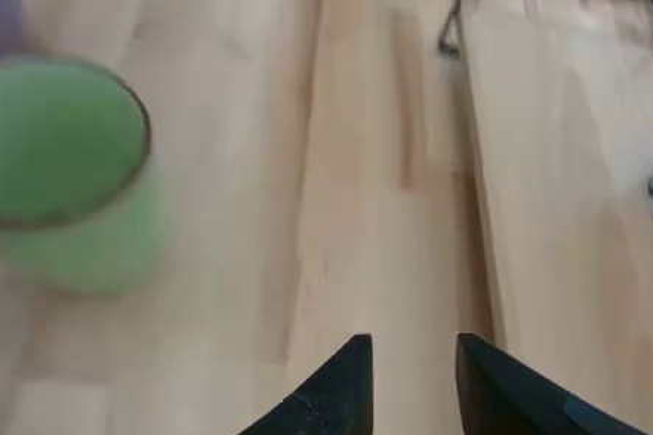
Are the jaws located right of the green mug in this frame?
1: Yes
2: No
1
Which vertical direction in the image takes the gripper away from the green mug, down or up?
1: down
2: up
1
